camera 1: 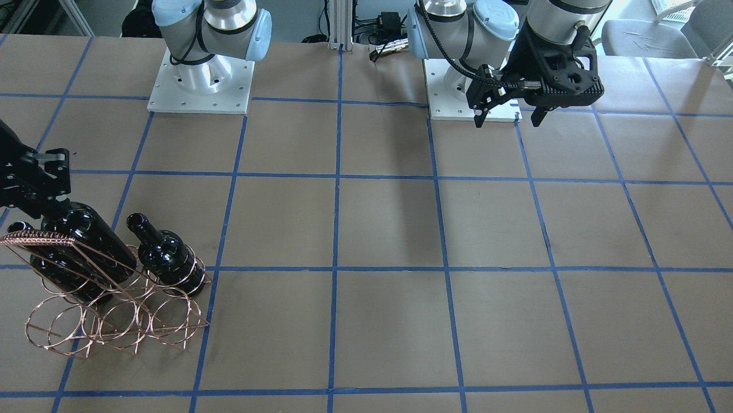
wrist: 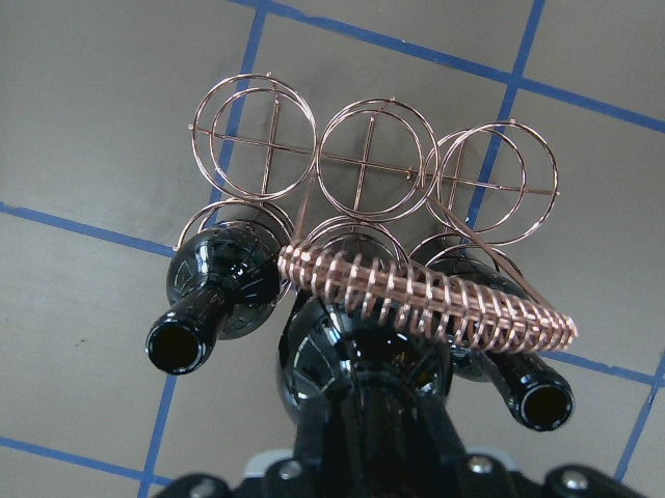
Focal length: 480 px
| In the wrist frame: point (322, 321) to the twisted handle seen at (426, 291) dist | 6.1 cm |
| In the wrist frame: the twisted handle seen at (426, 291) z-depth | 13.8 cm |
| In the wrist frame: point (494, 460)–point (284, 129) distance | 37.3 cm |
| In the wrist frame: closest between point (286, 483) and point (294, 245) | Point (286, 483) |
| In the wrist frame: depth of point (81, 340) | 47.1 cm |
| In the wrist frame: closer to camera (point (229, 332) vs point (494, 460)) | Point (494, 460) |
